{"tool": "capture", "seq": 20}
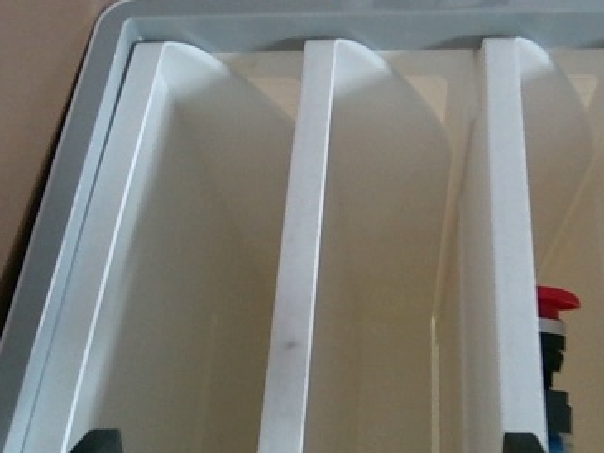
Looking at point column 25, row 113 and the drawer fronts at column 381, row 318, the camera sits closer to point column 25, row 113.
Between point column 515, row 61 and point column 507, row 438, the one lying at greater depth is point column 515, row 61.
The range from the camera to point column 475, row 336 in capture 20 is 21.9 cm.
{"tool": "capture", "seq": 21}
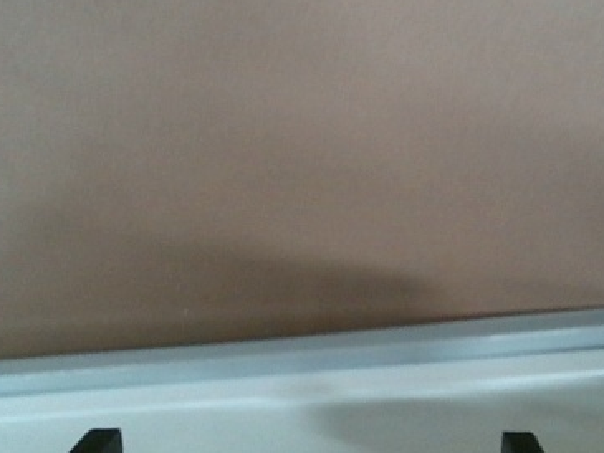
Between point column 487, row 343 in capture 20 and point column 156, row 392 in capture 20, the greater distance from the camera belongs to point column 156, row 392 in capture 20.
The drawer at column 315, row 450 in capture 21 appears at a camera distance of 20.3 cm.
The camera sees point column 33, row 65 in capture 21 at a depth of 19.5 cm.
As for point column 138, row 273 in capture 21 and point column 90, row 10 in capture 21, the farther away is point column 138, row 273 in capture 21.
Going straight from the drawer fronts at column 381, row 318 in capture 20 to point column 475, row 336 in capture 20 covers 27.5 cm.
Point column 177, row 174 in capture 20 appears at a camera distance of 26.5 cm.
